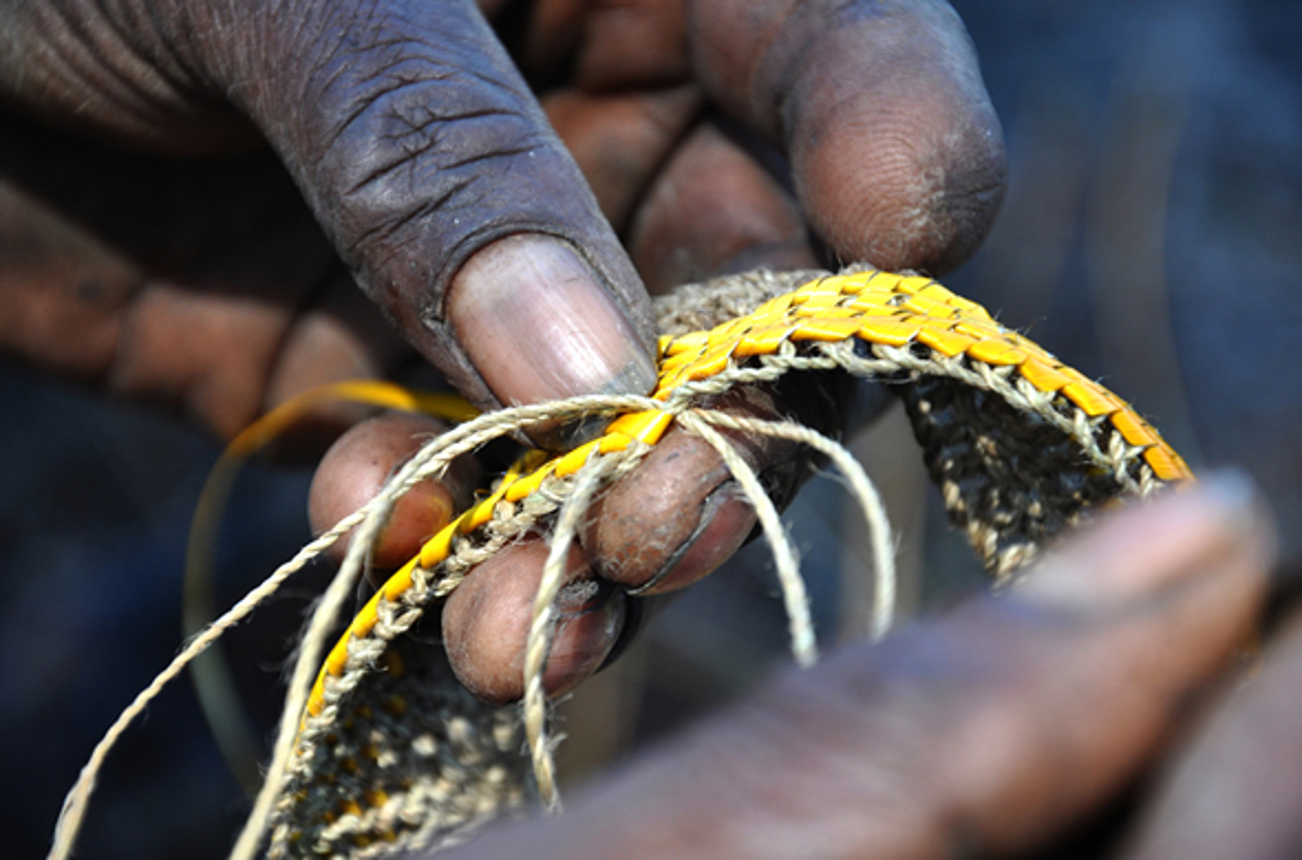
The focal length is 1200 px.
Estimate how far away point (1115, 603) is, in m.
0.07
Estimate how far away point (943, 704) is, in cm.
7.1
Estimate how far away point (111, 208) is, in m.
0.17
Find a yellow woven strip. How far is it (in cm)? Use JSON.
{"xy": [799, 325], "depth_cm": 11.3}
